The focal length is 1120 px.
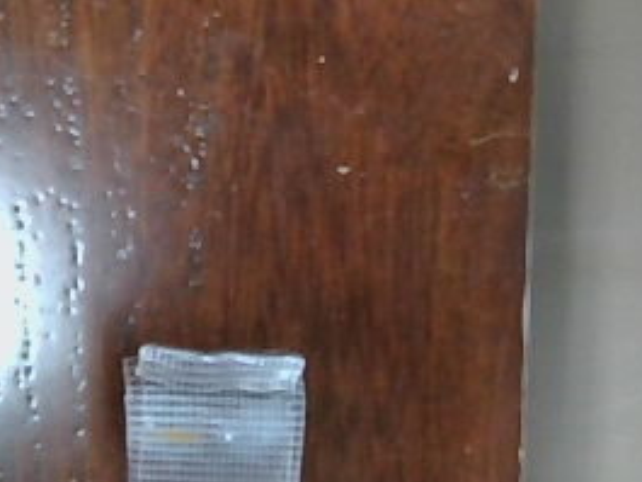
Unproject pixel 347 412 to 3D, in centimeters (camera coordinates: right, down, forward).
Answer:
(0.5, 3.3, 21.5)

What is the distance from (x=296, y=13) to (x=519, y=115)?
0.044 m

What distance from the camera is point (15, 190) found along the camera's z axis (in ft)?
0.671

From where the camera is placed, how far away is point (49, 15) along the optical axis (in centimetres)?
20.1

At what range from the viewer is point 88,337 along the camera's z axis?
0.687ft

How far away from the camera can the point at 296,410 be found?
213mm

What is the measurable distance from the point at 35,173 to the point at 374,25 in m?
0.067

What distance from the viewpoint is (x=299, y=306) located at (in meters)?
0.211

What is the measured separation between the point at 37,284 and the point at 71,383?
0.067 feet

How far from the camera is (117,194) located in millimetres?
206

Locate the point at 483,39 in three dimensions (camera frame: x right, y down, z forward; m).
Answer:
(0.029, -0.036, 0.207)

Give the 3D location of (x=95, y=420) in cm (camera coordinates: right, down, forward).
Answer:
(-4.3, 3.5, 21.2)

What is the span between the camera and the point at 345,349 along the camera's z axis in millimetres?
213

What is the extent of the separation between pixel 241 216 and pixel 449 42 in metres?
0.048

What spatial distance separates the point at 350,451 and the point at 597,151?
0.803 feet

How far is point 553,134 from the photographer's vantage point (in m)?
0.428

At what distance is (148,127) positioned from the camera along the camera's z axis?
0.671ft

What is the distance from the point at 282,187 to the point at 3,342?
61 millimetres
